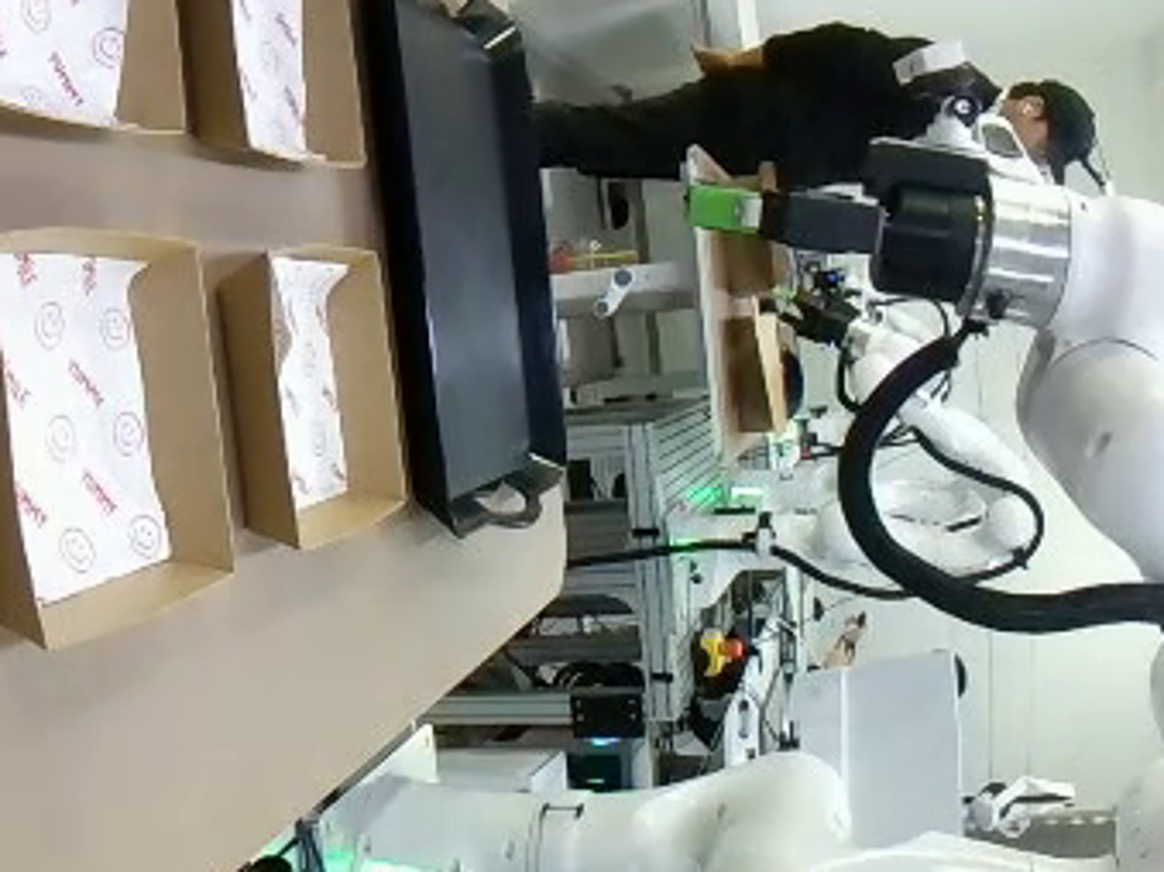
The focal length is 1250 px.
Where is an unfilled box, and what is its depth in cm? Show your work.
Location: (80, 348)
Opposite edges: (68, 229), (117, 627)
Size in the image = √((117 − 68)² + (627 − 229)²) = 401 px
Physical size ≈ 15.5 cm
Distance = focal length × physical size / size in the image = 1250 × 15.5 / 401 = 48.3 cm
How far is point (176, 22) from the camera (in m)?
0.53
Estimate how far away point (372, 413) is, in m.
0.73
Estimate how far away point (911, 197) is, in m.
0.64
